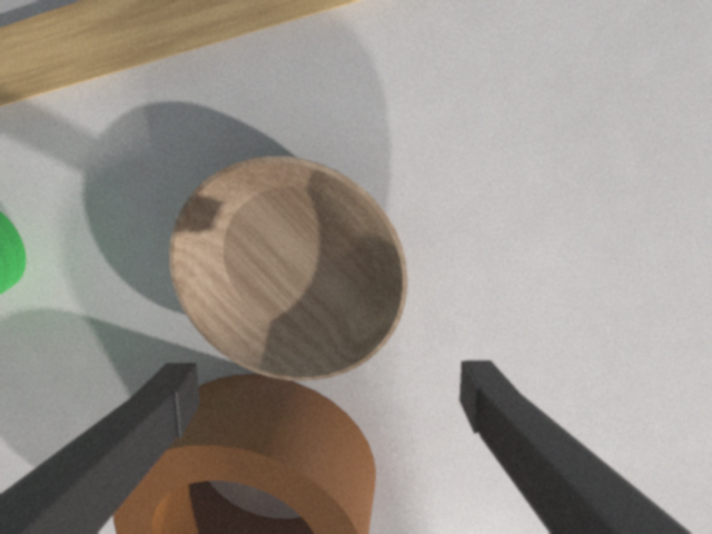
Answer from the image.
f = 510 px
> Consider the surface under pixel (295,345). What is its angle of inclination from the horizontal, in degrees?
40 deg.
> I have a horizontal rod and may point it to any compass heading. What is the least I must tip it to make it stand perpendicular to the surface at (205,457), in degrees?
90 deg.
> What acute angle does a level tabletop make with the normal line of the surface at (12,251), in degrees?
4 deg.
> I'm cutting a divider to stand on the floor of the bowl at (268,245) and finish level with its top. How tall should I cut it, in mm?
17 millimeters.
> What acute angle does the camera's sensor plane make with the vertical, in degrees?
66 deg.
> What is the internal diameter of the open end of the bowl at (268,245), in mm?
89 millimeters.
